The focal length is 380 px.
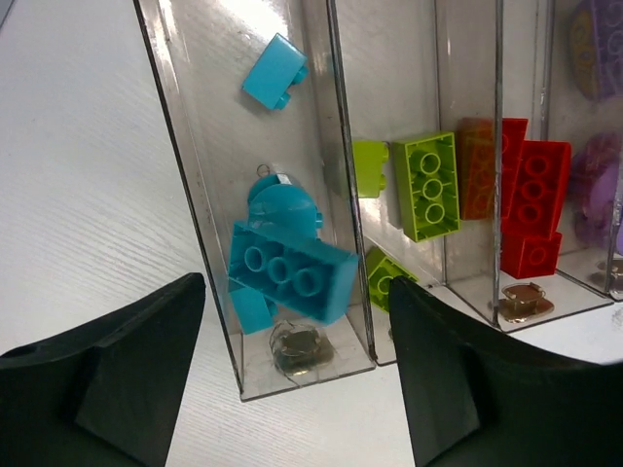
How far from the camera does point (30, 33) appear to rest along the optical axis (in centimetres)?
19.2

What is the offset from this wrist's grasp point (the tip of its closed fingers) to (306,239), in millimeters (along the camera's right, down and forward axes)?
(5, -17, 42)

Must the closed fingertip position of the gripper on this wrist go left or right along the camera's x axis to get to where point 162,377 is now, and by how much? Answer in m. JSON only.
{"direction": "left", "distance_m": 0.036}

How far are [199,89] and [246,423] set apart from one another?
0.24 meters

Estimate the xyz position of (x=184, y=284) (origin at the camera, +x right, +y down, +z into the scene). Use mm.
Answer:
(-42, 15, 129)

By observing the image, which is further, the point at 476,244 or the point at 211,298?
the point at 211,298

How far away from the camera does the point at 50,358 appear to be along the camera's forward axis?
0.223 ft

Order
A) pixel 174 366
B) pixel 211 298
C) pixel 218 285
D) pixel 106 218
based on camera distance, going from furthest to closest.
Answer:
pixel 211 298 → pixel 106 218 → pixel 218 285 → pixel 174 366

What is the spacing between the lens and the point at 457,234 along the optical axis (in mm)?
254

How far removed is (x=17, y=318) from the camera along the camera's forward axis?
0.24 metres

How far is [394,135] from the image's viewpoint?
0.24m

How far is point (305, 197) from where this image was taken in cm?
20.7

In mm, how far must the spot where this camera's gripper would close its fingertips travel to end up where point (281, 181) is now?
83

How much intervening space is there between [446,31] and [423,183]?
0.09 metres

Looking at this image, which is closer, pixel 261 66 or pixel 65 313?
pixel 261 66

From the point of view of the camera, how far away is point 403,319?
0.12 meters

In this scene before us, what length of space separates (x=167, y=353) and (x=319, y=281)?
78 mm

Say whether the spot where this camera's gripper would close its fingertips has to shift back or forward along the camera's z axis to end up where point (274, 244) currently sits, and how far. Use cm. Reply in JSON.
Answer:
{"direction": "forward", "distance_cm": 4.0}

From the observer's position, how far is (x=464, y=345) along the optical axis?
8.0 centimetres

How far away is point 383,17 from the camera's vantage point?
216 millimetres

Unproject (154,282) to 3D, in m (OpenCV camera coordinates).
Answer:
(-0.099, 0.028, 0.245)

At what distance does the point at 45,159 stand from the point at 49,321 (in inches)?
4.09

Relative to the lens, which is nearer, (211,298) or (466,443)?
(466,443)

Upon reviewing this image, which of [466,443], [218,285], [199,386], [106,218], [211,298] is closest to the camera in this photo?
[466,443]

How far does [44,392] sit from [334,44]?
158 mm

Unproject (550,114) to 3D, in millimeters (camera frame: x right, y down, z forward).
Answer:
(163, -84, 252)

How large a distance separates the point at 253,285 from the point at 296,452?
19.7cm
